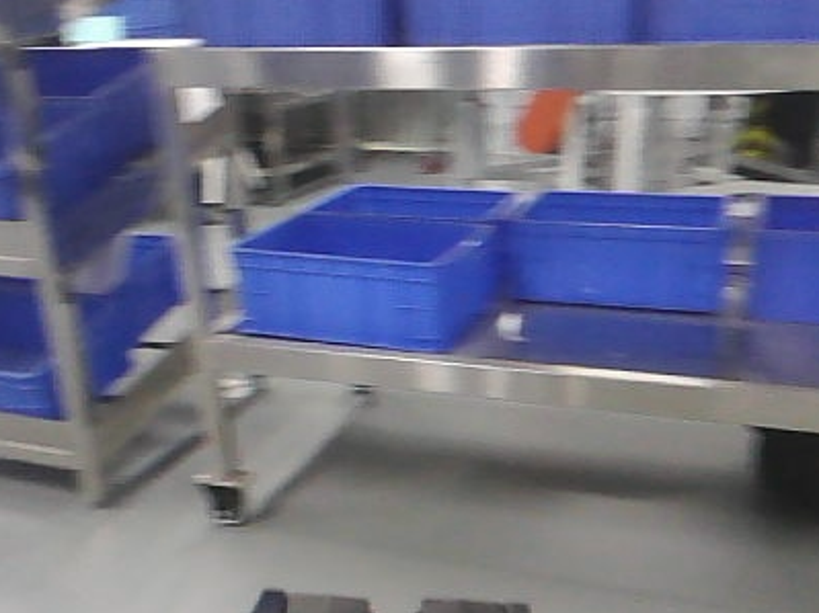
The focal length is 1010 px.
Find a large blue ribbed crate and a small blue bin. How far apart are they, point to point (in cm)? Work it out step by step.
Large blue ribbed crate: pixel (391, 283), depth ≈ 169.6 cm
Small blue bin: pixel (586, 249), depth ≈ 177.7 cm
Difference across the image ≈ 35.0 cm
Depth difference = 177.7 − 169.6 = 8.1 cm
Straight-line distance = √(difference across the image² + depth difference²) = √(35.0² + 8.1²) = 35.9 cm
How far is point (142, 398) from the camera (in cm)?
224.0
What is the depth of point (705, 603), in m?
1.726
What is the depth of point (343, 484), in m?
2.145
